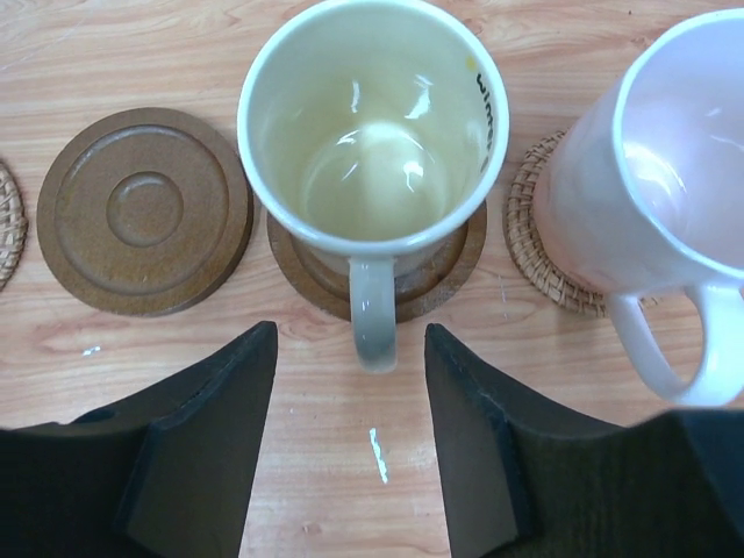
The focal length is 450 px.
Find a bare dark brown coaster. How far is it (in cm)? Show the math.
Pixel: (145, 212)
Edge pixels: (37, 212), (252, 212)
Apparent size = 252 - 37 = 215 px
Real size ~ 11.2 cm
Depth = focal length * real size / apparent size = 450 * 11.2 / 215 = 23.4 cm
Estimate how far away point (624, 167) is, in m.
0.136
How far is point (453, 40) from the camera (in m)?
0.139
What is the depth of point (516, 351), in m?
0.225
